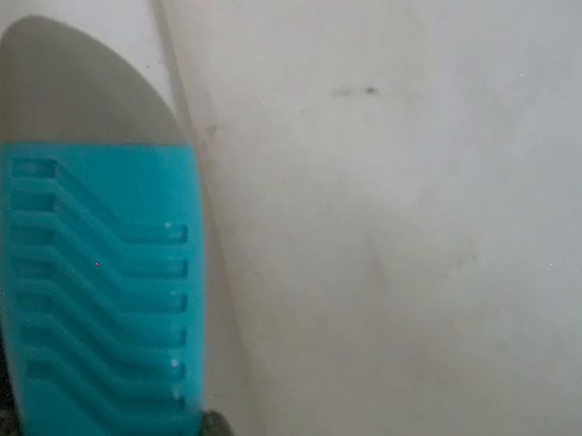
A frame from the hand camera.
- Tell me: the spot at pixel 179,43 or the spot at pixel 147,338, which is nearer the camera?
- The spot at pixel 147,338
- Can you tell how far the spot at pixel 174,249 is from the camera? Round it.
- 3 inches
- Depth to the spot at pixel 39,212, please. Round it.
- 3 inches
- Would you say the spot at pixel 34,306 sits under 1 inch away from the camera?
- No
